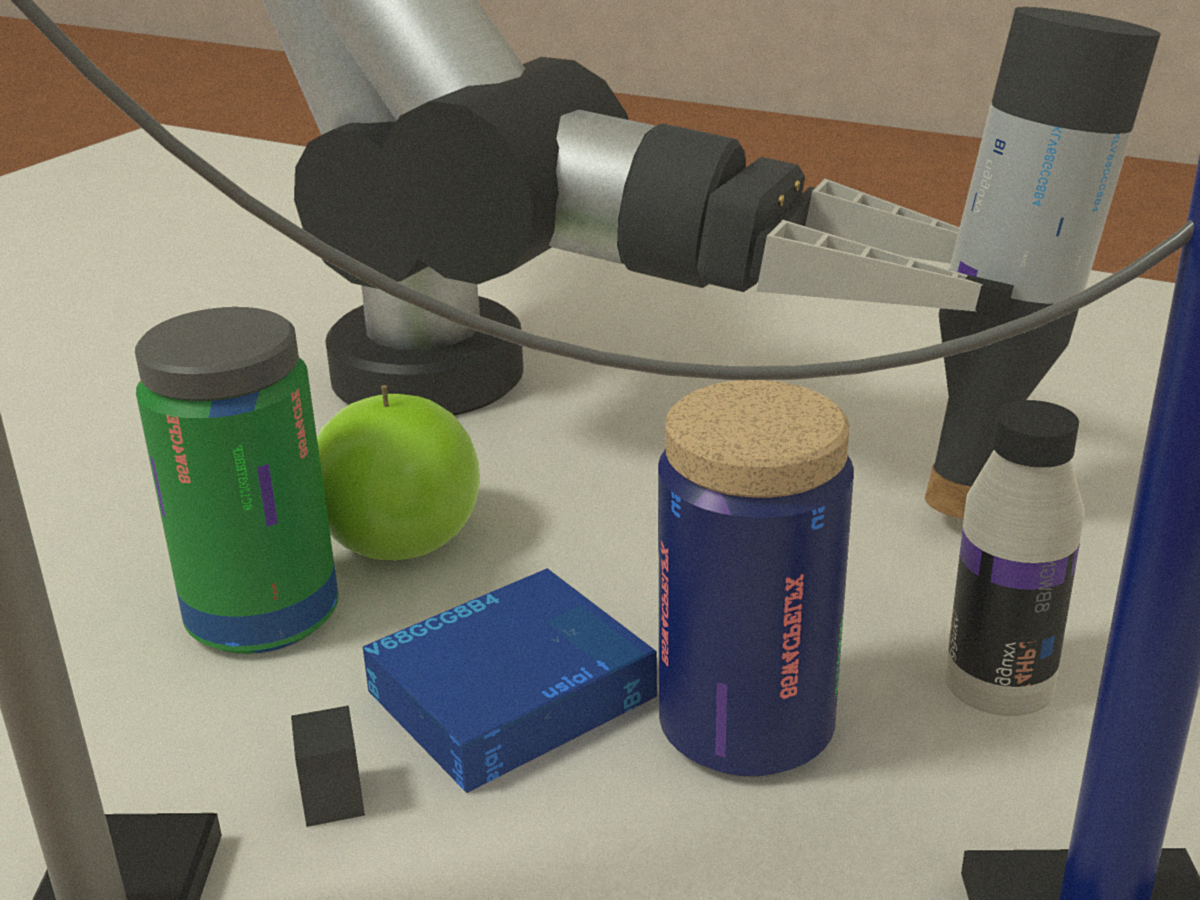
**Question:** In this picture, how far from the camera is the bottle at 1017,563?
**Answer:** 52.8 cm or so.

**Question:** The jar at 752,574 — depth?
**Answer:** Estimated at 48.3 cm.

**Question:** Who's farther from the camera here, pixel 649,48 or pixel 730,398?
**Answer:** Pixel 649,48, it's more distant.

